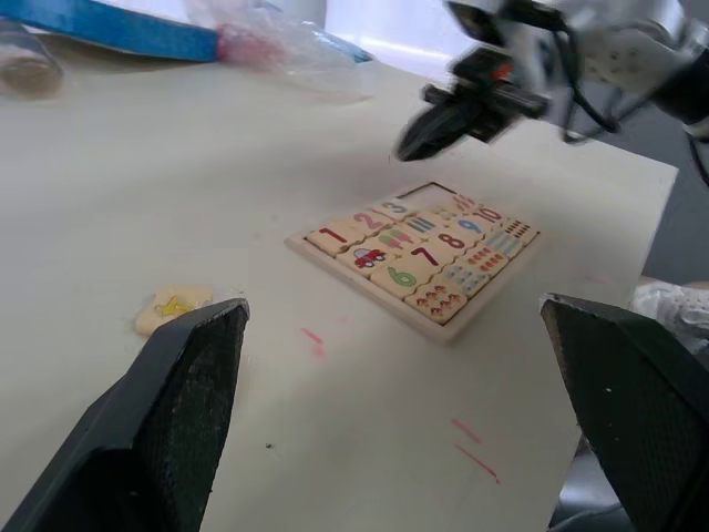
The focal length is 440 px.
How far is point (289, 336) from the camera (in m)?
0.229
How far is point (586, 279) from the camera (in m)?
0.338
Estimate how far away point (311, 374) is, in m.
0.211
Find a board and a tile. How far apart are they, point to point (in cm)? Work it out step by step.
Board: at (429, 252), depth ≈ 31.9 cm
Tile: at (437, 302), depth ≈ 27.1 cm
Gap in the image plane ≈ 3.2 cm
Depth gap = 31.9 - 27.1 = 4.8 cm
Straight-line distance = sqrt(gap in the image plane^2 + depth gap^2) = sqrt(3.2^2 + 4.8^2) = 5.8 cm
